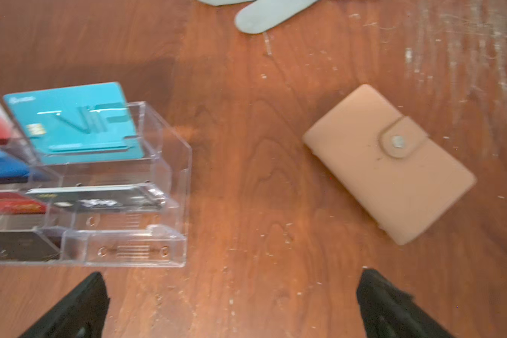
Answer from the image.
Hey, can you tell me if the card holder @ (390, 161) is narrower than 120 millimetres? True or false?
True.
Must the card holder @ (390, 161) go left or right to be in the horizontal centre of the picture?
left
